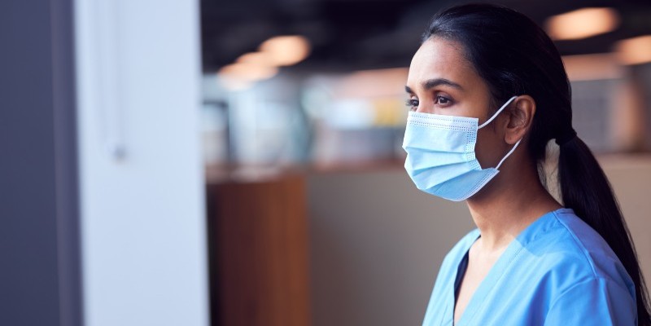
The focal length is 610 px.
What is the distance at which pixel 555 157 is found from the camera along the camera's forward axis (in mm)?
1186

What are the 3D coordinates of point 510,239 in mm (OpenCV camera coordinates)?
(314, 129, 1042)

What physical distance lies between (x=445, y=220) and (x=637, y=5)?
13.2 feet

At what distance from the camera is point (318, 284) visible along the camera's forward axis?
2.56 meters

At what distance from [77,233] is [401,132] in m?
7.85

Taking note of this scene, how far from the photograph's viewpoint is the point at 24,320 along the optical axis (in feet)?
4.82

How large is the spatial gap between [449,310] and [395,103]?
865 centimetres

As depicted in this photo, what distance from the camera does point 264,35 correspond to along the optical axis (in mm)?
6629

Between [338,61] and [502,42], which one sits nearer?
[502,42]

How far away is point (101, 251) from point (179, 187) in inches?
11.2

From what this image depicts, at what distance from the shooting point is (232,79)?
405 inches

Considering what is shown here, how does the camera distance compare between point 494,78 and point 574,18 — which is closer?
point 494,78

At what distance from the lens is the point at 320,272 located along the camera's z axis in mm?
2564

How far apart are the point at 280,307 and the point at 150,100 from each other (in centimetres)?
106

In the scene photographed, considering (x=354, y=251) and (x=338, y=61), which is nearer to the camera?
(x=354, y=251)

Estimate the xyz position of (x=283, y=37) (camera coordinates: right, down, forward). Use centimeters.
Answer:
(-43, -129, 633)

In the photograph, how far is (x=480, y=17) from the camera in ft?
3.40

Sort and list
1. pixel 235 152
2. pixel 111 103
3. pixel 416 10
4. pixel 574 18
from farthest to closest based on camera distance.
pixel 235 152
pixel 416 10
pixel 574 18
pixel 111 103

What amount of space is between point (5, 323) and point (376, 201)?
1475 mm

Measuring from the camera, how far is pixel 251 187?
2441 mm

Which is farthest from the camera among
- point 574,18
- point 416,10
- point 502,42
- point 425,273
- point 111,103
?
point 416,10

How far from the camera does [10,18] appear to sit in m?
1.44

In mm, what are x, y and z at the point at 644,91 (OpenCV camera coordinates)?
(4715, -1054, 9086)
